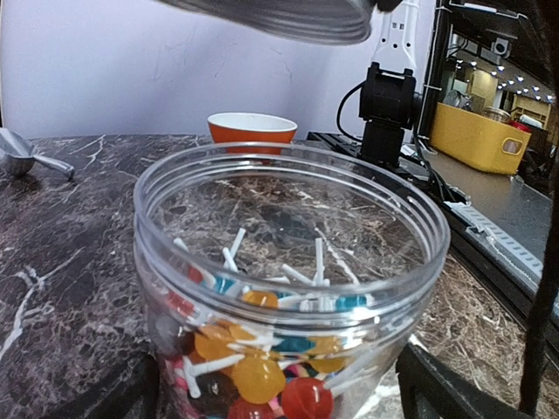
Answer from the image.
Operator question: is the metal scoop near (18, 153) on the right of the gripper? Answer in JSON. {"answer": false}
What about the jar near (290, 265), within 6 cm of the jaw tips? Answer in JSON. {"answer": false}
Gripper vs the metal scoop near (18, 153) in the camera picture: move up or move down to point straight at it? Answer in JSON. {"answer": "up"}
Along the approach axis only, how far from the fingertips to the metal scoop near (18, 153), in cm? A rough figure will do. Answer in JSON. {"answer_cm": 21}
